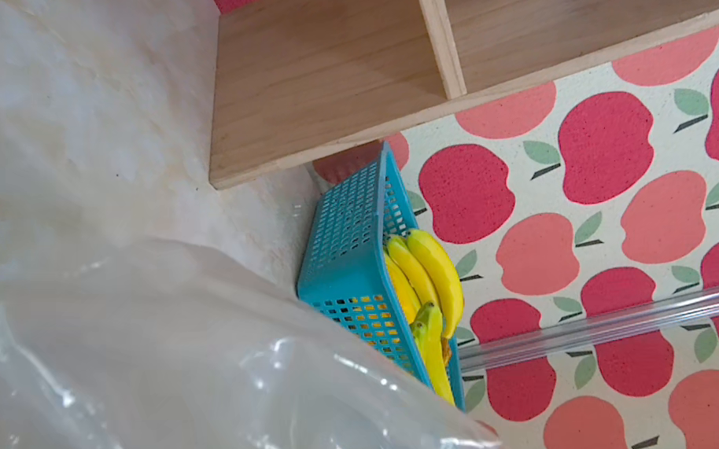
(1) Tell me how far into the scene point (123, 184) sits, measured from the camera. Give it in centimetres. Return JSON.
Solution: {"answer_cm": 32.9}
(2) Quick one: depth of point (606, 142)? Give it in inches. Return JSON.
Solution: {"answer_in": 29.0}
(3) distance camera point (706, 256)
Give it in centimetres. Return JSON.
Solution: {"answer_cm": 89.5}
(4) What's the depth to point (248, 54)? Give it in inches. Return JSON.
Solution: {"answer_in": 19.2}
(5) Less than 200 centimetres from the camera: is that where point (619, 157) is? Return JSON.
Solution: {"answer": true}
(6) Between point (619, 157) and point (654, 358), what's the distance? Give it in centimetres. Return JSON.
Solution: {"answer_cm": 38.7}
